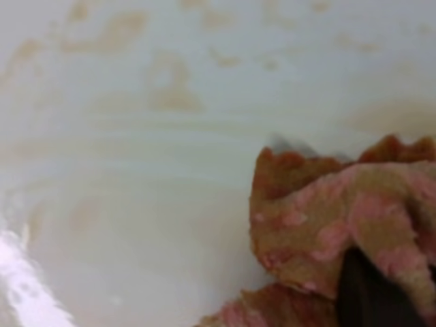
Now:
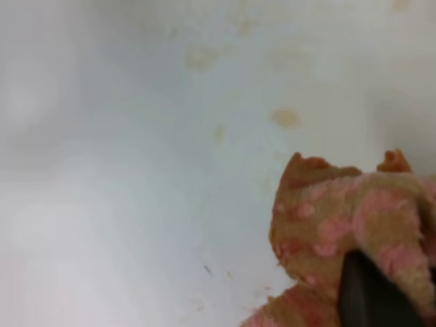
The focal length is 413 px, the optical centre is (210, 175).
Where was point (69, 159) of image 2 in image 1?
out of view
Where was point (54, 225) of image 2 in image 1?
out of view
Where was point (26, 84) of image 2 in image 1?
out of view
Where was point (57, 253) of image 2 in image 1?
out of view
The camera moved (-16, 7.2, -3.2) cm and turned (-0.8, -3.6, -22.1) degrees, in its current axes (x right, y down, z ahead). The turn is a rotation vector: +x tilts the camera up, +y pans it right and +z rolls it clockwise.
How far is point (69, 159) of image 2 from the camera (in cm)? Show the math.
Same point in image 1: out of view, so can't triangulate
Estimated depth ~ 24.9 cm
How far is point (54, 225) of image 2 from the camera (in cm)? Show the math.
Same point in image 1: out of view, so can't triangulate
Estimated depth ~ 24.8 cm
